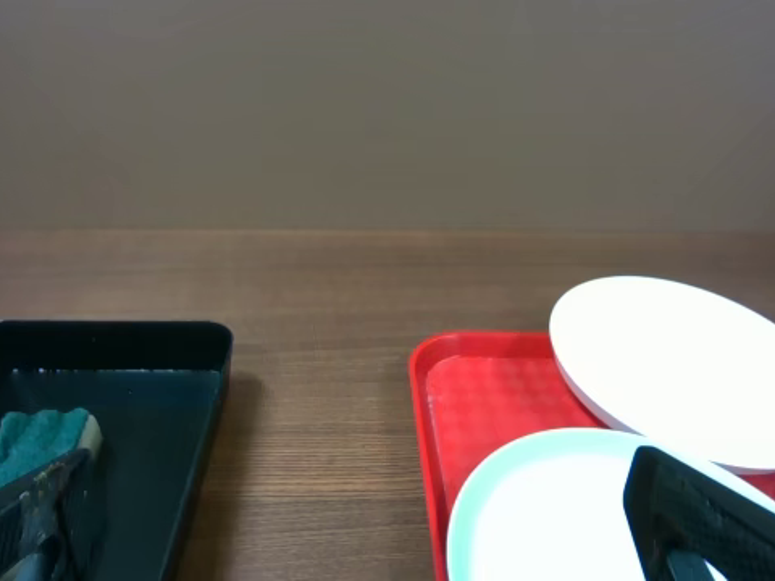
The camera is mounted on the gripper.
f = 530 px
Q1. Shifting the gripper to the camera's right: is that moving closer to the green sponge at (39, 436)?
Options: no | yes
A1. no

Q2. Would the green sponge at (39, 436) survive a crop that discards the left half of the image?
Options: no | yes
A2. no

